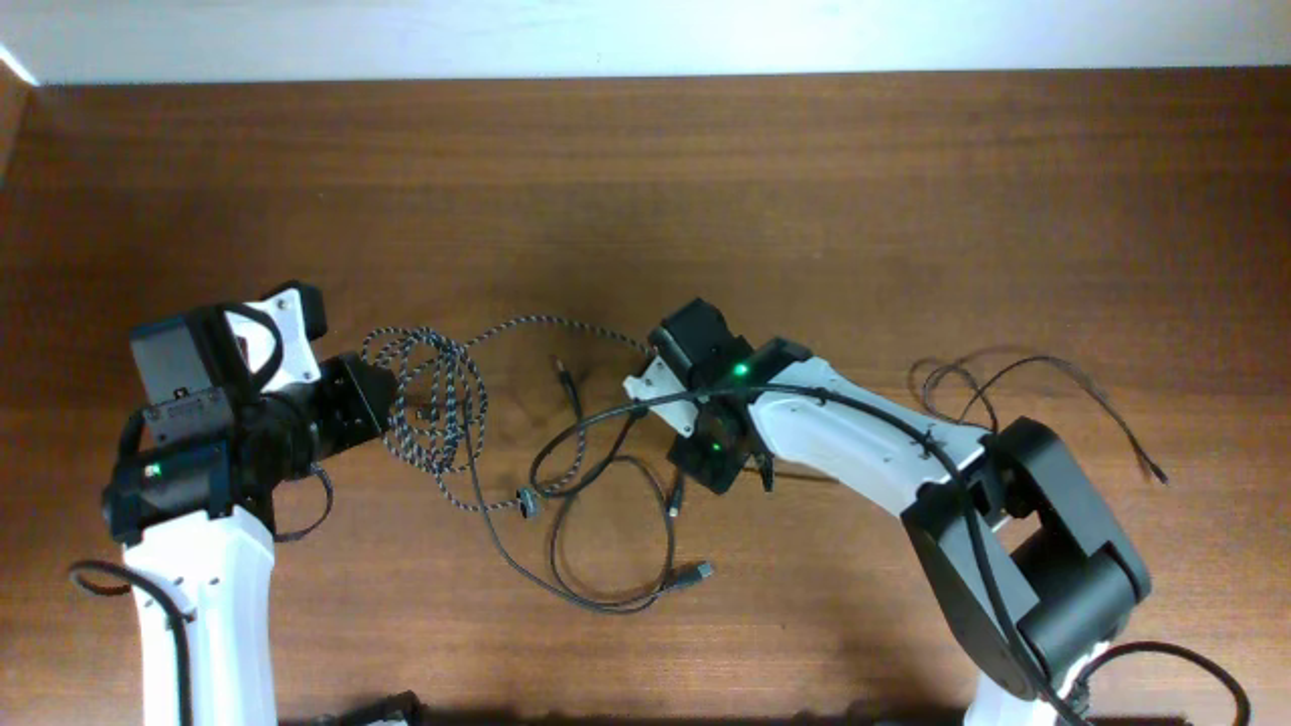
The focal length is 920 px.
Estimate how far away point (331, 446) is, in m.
0.665
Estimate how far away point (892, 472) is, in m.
0.519
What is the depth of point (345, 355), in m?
0.663
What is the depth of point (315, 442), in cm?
64.2
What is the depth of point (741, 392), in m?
0.649
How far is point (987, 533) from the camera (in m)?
0.470
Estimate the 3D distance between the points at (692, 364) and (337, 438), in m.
0.278
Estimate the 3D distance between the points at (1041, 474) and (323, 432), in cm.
46.5
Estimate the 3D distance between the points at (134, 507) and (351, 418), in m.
0.187
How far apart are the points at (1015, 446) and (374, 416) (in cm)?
42.9
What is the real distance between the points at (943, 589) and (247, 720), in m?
0.358
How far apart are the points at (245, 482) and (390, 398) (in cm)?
23.1
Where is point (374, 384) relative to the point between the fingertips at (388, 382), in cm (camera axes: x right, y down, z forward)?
-0.9, 0.1, -1.0
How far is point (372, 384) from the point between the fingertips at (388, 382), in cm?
1.6
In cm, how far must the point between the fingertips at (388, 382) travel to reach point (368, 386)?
2.0
